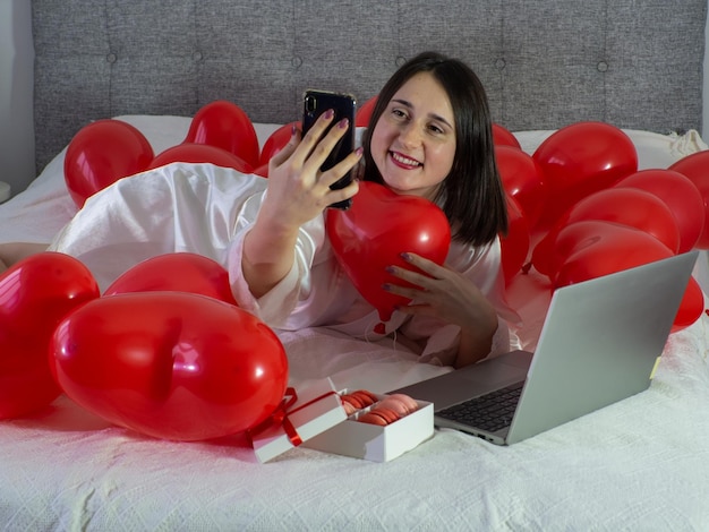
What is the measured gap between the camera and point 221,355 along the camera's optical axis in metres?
1.02

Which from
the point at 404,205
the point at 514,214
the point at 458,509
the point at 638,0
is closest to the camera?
the point at 458,509

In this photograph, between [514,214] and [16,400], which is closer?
[16,400]

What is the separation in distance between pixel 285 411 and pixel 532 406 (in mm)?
300

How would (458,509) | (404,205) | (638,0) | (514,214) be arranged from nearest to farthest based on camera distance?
(458,509) → (404,205) → (514,214) → (638,0)

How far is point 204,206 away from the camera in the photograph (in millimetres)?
1718

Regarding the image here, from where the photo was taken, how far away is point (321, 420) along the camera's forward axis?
3.41 feet

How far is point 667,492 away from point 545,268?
34.2 inches

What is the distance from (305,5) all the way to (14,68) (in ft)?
3.20

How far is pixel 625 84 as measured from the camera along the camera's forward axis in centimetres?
261

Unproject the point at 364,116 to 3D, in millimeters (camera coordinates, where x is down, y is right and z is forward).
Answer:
(-344, 22, 2088)

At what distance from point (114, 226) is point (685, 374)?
1027 mm

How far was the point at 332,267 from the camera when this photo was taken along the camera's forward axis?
165 cm

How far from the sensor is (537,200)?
2.01 m

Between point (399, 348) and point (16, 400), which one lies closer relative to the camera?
point (16, 400)

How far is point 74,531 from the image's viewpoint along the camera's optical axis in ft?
3.13

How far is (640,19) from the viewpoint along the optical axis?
2570mm

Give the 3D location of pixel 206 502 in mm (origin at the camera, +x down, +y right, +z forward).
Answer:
(248, -155, 957)

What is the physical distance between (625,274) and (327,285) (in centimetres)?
67

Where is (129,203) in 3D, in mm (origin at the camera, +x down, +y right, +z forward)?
(-118, -422, 1709)

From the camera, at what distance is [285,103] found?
278 centimetres

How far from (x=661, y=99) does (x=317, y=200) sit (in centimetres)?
170

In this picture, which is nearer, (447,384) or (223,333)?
(223,333)
